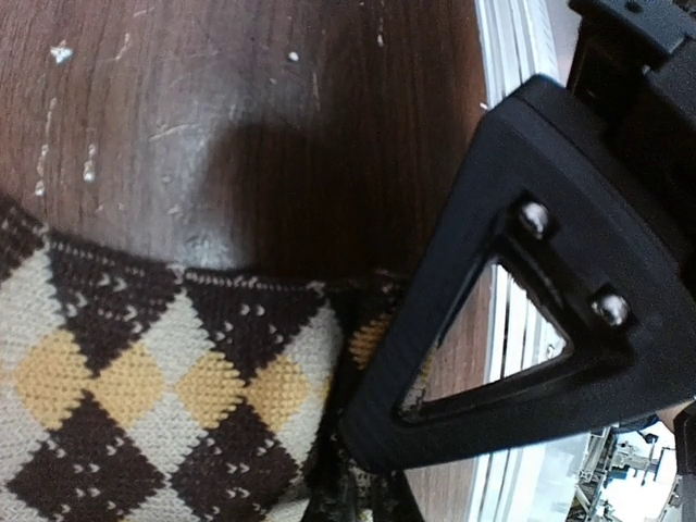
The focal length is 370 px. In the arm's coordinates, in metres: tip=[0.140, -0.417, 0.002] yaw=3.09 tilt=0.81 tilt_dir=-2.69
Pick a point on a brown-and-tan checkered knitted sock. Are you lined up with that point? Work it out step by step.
Brown-and-tan checkered knitted sock: at (165, 388)
Where the gripper would land if lowered vertically: (349, 454)
Offset right in the picture: about -0.049 m
Offset up in the picture: about 0.035 m
Picture right, in the arm's axes = (cos(yaw), sin(yaw)) = (cos(3.09), sin(3.09)) = (-0.999, 0.052)
Picture up, in the arm's axes = (-sin(yaw), cos(yaw)) = (-0.052, -0.999)
Move = offset right * picture right + offset up * picture up = -0.049 * (-0.999, 0.052) + 0.035 * (-0.052, -0.999) = (0.047, -0.038) m
Target = tip + move = (0.140, -0.417) + (0.047, -0.038) = (0.187, -0.455) m
Distance to move = sqrt(0.047^2 + (-0.038)^2) = 0.060 m
Lined up (within 0.02 m)? 0.060 >= 0.02, so no
